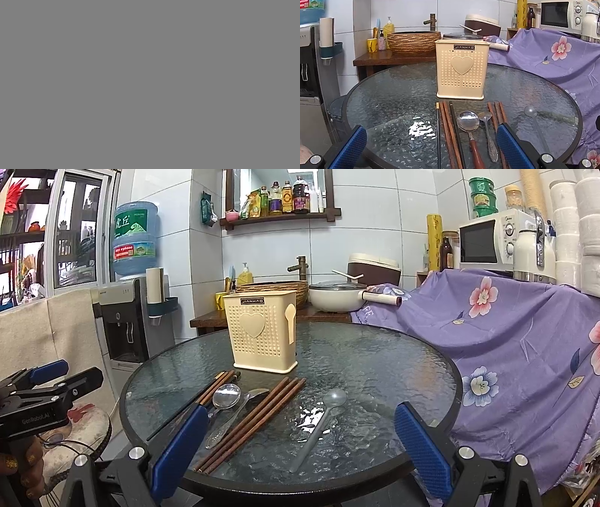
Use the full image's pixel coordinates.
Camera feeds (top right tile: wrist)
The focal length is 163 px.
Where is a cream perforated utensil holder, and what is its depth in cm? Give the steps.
Pixel: (462, 72)
Edge pixels: (437, 68), (486, 70)
Span in pixels = √((486 − 437)² + (70 − 68)²) = 49 px
Physical span ≈ 13.1 cm
Depth = focal length × physical span ÷ span in pixels = 163 × 13.1 ÷ 49 = 43.6 cm
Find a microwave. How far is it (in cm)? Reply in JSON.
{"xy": [562, 14], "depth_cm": 78.8}
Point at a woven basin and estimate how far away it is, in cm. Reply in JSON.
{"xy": [414, 42], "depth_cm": 99.3}
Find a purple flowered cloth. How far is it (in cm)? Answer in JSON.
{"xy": [564, 65], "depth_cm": 68.4}
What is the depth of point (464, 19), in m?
1.39
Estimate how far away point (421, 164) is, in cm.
22.8
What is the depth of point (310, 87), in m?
0.78
